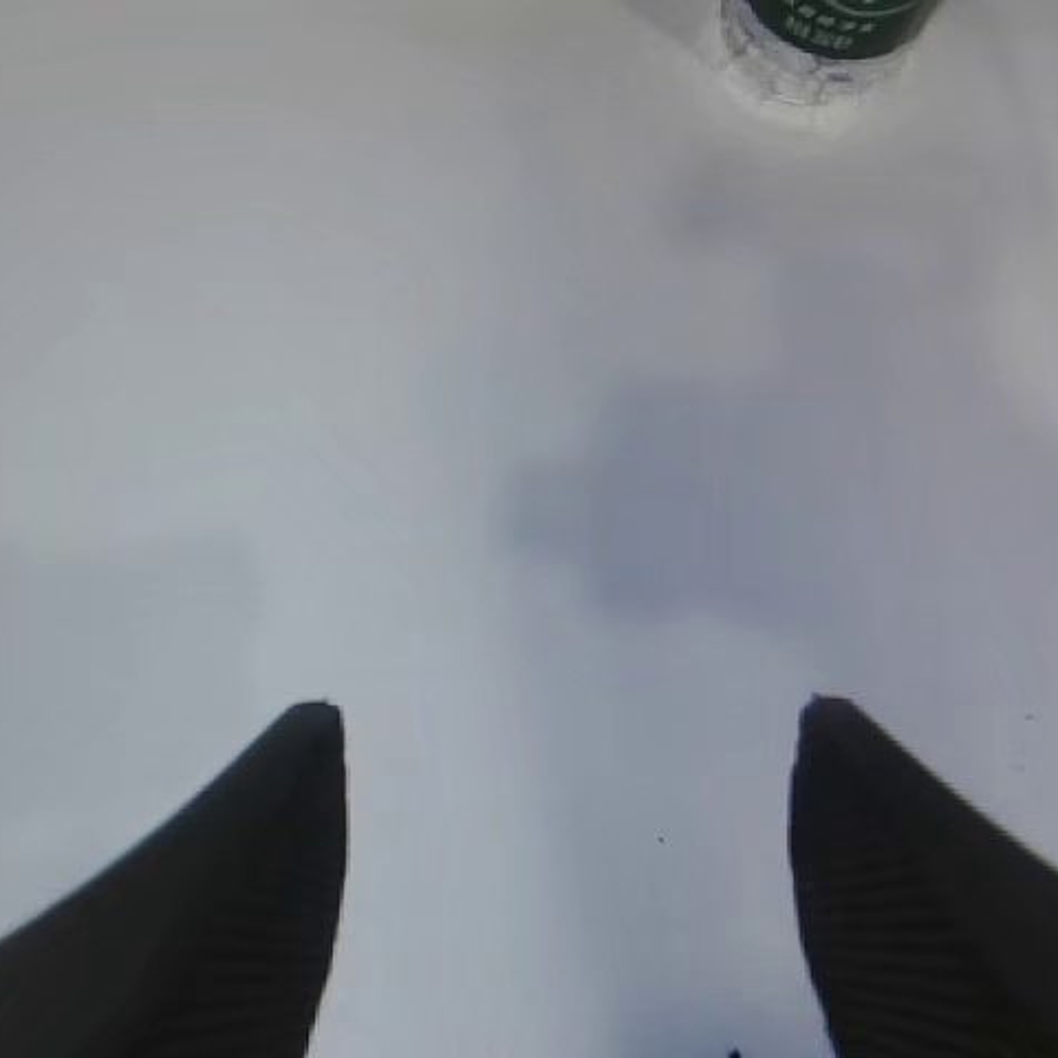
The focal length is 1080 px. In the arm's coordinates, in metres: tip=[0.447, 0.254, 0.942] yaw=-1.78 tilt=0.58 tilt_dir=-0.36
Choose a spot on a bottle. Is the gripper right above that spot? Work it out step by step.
Bottle: at (805, 54)
Where the gripper would land: (496, 744)
Offset right in the image ≈ 0.081 m
Offset up in the image ≈ 0.188 m
Image right, in the arm's axes = (cos(yaw), sin(yaw)) = (cos(-1.78), sin(-1.78)) = (-0.208, -0.978)
Image up, in the arm's axes = (-sin(yaw), cos(yaw)) = (0.978, -0.208)
Move = offset right × image right + offset up × image up = 0.081 × (-0.208, -0.978) + 0.188 × (0.978, -0.208) = (0.167, -0.118) m
New position = tip + move = (0.447, 0.254) + (0.167, -0.118) = (0.614, 0.136) m
Distance to move = √(0.167² + (-0.118)²) = 0.204 m
Lined up (within 0.02 m)? 0.204 ≥ 0.02, so no
